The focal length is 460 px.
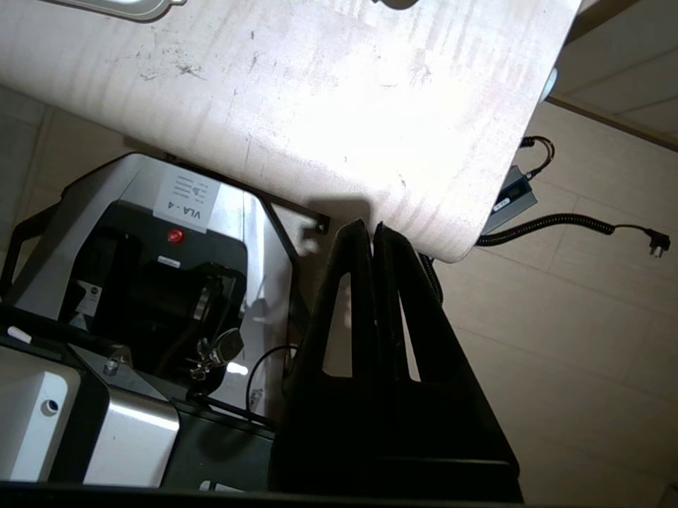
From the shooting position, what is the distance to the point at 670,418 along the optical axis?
3.827ft

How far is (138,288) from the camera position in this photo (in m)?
0.852

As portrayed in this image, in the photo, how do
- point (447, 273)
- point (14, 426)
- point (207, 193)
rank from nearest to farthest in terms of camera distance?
1. point (14, 426)
2. point (207, 193)
3. point (447, 273)

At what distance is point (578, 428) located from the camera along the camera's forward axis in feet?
3.821

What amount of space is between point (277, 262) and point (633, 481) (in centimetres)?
109.5

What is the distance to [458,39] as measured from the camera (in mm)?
313

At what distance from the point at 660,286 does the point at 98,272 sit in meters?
1.281

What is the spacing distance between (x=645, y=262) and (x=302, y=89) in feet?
3.719

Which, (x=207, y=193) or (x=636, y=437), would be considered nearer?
(x=207, y=193)

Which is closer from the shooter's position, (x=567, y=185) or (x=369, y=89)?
(x=369, y=89)

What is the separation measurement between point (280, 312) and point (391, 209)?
0.626 metres

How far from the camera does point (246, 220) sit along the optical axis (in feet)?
2.723

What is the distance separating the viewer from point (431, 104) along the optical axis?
1.039 feet

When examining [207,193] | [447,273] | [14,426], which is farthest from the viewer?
[447,273]

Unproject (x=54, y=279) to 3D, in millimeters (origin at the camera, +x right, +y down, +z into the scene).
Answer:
(-516, 46, 811)

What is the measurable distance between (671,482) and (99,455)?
1.429 m

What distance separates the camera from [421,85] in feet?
1.033

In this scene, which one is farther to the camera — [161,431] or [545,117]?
[545,117]

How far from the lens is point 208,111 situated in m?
0.310

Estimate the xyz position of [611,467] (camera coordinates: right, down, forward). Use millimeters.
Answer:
(703, 551, 1178)

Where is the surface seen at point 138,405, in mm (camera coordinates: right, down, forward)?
(-135, 102, 302)

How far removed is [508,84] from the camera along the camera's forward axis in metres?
0.317

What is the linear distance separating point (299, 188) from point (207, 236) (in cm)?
55.2
